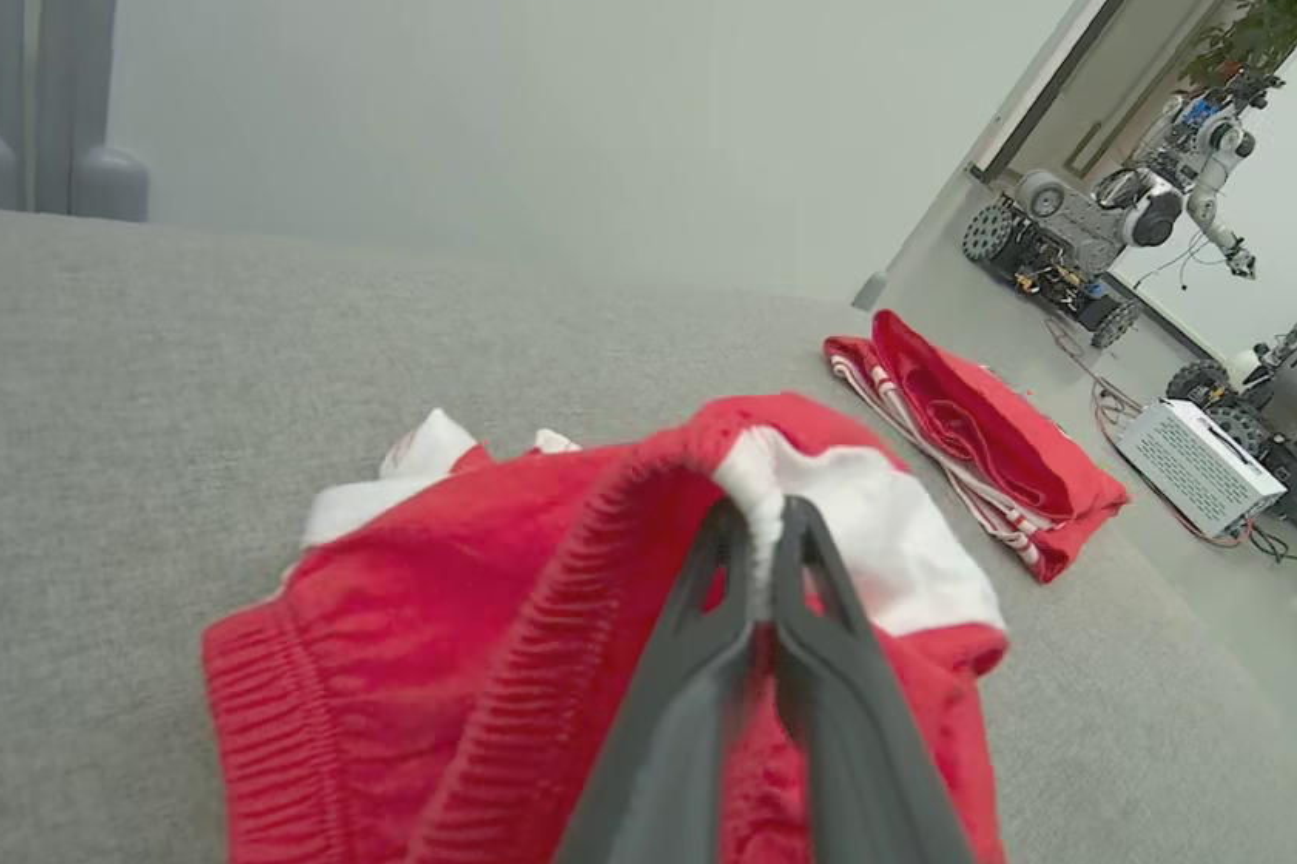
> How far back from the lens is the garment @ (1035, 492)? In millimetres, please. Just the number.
403
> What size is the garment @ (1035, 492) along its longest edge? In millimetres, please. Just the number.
179
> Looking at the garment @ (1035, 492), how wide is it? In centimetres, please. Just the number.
6
